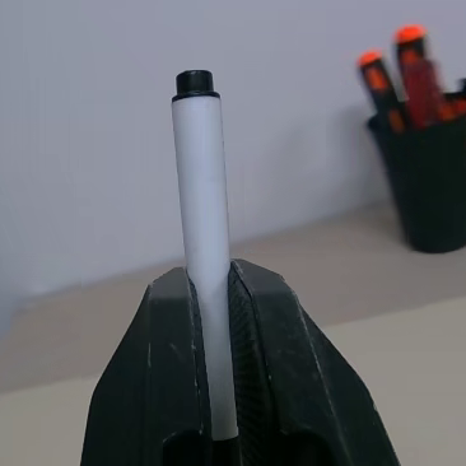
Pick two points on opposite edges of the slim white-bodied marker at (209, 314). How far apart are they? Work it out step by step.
Actual size ≈ 6.5 cm
Edge pixels: (195, 93), (218, 440)
Size in pixels = sqrt((218 - 195)^2 + (440 - 93)^2) = 348 px
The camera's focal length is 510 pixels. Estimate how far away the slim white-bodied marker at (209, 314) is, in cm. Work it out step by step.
Distance = focal length * actual size / size in pixels = 510 * 6.5 / 348 = 9.5 cm
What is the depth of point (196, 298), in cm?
8.7
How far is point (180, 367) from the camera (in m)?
0.067
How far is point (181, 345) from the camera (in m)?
0.071
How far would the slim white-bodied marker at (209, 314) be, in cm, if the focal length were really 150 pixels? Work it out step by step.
Distance = focal length * actual size / size in pixels = 150 * 6.5 / 348 = 2.8 cm
